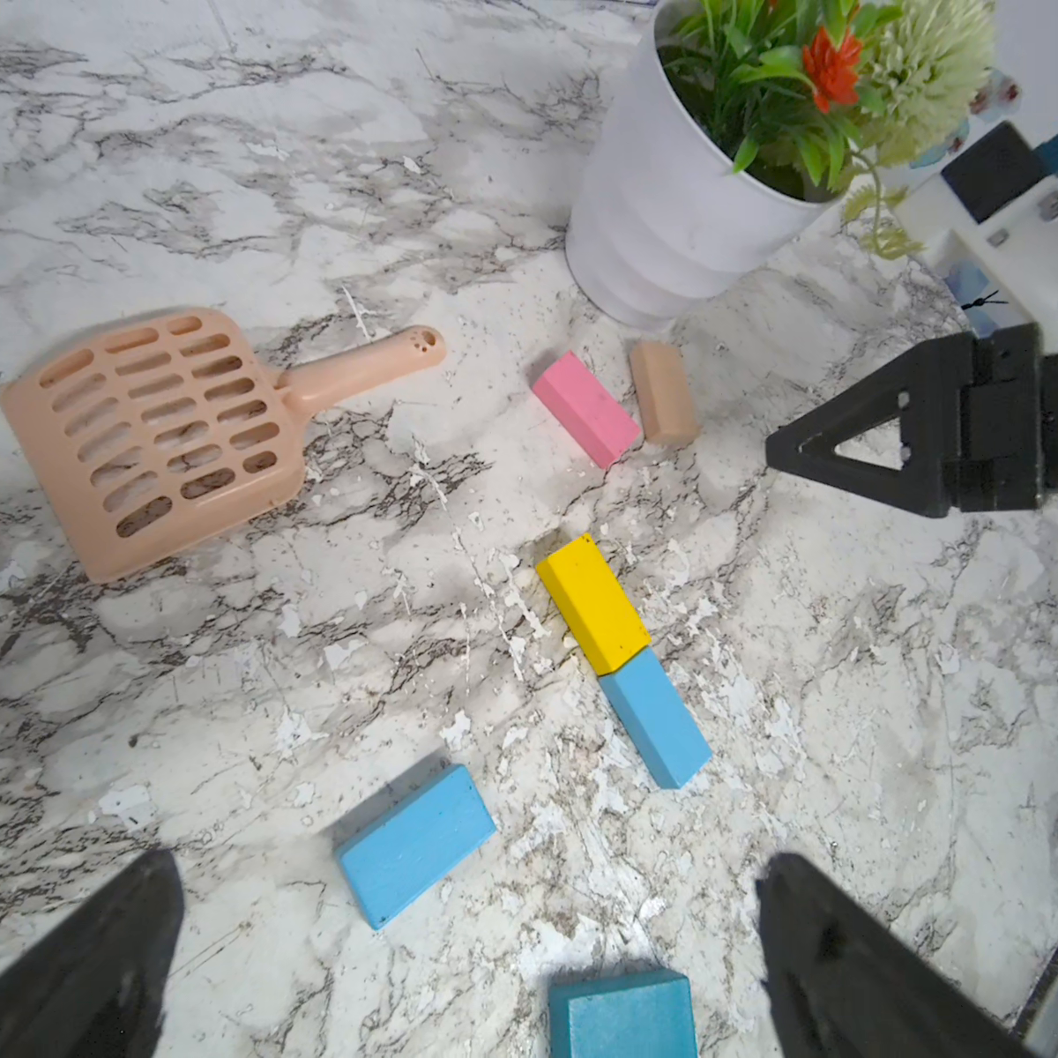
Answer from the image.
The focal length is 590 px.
If a bug swapped left and right in a detector, which object would it wrongly call the left one, the plain light blue block @ (x=407, y=850) or the peach slotted scoop @ (x=160, y=428)?
the plain light blue block
So that the arms' paths don't cross, which object should the right-hand arm in the image handle, the peach slotted scoop @ (x=160, y=428) or the plain light blue block @ (x=407, y=850)?
the plain light blue block
If pixels are streamed from the bottom row upward, does the peach slotted scoop @ (x=160, y=428) arrive after the plain light blue block @ (x=407, y=850)?
yes
